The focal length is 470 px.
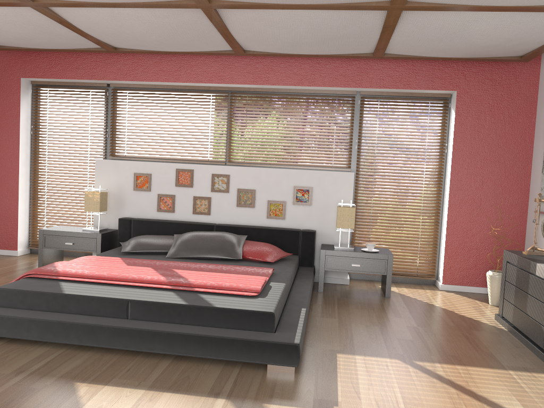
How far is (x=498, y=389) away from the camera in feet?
8.69

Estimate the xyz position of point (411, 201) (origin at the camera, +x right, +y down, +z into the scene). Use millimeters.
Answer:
(1545, -26, 5201)

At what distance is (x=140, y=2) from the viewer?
139 inches

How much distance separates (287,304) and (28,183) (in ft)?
13.0

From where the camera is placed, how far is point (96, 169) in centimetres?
534

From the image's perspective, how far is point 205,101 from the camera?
5.42 meters

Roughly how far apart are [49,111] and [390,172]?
13.4 feet

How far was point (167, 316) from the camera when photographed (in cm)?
291

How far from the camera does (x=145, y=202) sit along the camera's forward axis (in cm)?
529

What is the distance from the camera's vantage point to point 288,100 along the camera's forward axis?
536cm

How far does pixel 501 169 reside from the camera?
489cm

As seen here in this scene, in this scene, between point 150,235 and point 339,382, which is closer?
point 339,382

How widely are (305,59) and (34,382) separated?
13.0ft

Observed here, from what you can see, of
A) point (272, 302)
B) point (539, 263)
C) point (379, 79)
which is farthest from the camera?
point (379, 79)

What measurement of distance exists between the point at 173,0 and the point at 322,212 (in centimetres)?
257

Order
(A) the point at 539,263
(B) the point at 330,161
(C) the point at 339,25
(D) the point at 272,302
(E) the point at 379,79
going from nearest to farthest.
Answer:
(D) the point at 272,302 < (A) the point at 539,263 < (C) the point at 339,25 < (E) the point at 379,79 < (B) the point at 330,161

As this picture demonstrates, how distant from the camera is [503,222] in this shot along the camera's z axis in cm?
492

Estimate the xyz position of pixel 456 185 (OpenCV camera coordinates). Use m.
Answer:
(1.94, -0.19, 4.95)

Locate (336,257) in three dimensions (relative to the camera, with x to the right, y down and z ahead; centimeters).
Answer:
(63, 52, 461)

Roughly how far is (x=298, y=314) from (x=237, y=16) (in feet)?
7.71

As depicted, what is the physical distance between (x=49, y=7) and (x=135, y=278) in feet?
7.45

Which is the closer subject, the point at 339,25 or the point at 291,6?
the point at 291,6
